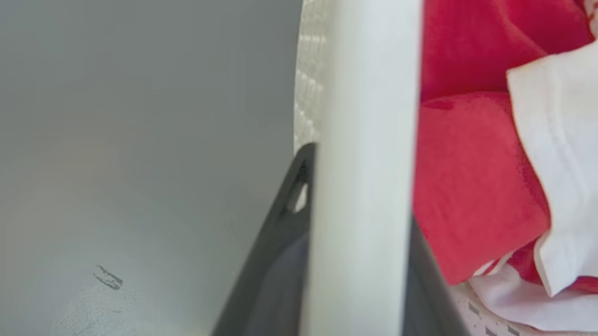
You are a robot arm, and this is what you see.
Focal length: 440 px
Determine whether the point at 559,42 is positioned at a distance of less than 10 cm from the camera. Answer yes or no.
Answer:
no
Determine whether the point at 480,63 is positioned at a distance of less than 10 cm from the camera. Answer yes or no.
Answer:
no
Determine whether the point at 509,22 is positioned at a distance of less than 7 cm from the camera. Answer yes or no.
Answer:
no
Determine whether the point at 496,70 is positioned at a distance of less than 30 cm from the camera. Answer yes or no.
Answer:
yes
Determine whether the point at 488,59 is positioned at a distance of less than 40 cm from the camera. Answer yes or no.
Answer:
yes
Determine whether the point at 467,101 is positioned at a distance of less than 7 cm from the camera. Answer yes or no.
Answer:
no
